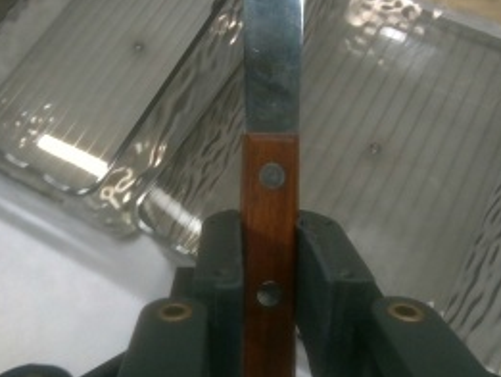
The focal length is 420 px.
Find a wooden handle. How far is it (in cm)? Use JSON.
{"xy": [269, 274], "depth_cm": 8.7}
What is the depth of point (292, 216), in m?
0.087
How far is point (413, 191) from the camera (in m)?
0.253
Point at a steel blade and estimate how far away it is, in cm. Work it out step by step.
Location: (271, 50)
Opposite edges: (244, 58), (300, 58)
Apparent size = 300 - 244 = 56 px
True size ≈ 1.2 cm
Depth = focal length · true size / apparent size = 420 · 1.2 / 56 = 9.0 cm
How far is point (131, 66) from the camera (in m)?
0.296
